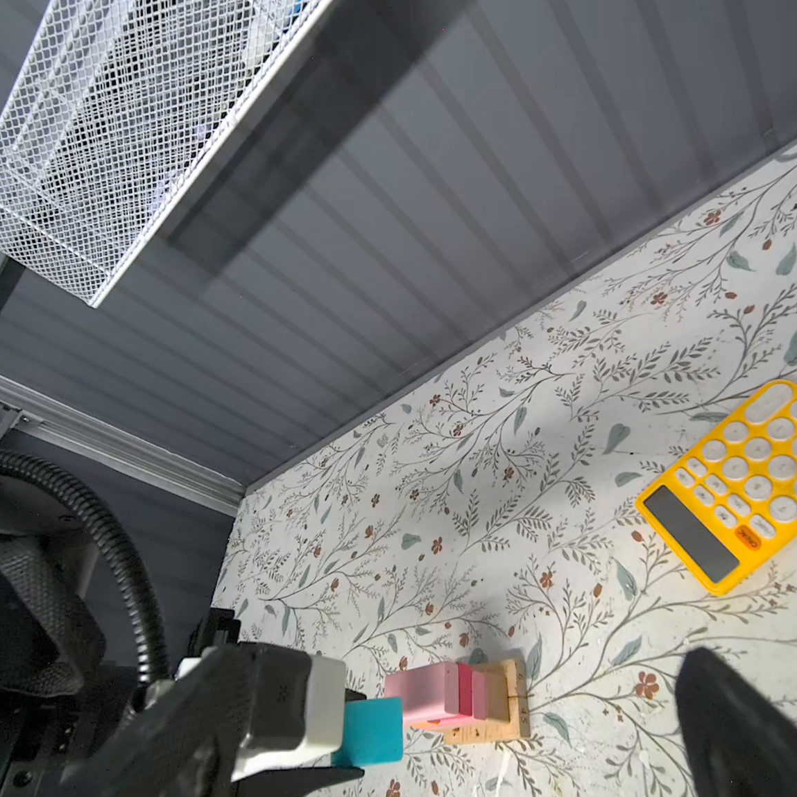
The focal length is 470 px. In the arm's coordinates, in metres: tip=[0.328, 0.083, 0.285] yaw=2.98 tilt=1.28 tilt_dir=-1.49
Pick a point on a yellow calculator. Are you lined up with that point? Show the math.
Yellow calculator: pixel (785, 458)
Going straight down, the gripper lands at: (775, 779)
Gap right in the picture ~ 0.077 m
Gap up in the picture ~ 0.155 m
Picture right, in the arm's axes = (cos(yaw), sin(yaw)) = (cos(2.98), sin(2.98)) = (-0.987, 0.161)
Picture up, in the arm's axes = (-sin(yaw), cos(yaw)) = (-0.161, -0.987)
Move = gap right * picture right + gap up * picture up = 0.077 * (-0.987, 0.161) + 0.155 * (-0.161, -0.987) = (-0.101, -0.141) m
New position = tip + move = (0.328, 0.083) + (-0.101, -0.141) = (0.227, -0.058) m
Distance to move = sqrt((-0.101)**2 + (-0.141)**2) = 0.173 m
Lined up (within 0.02 m)? 0.173 >= 0.02, so no
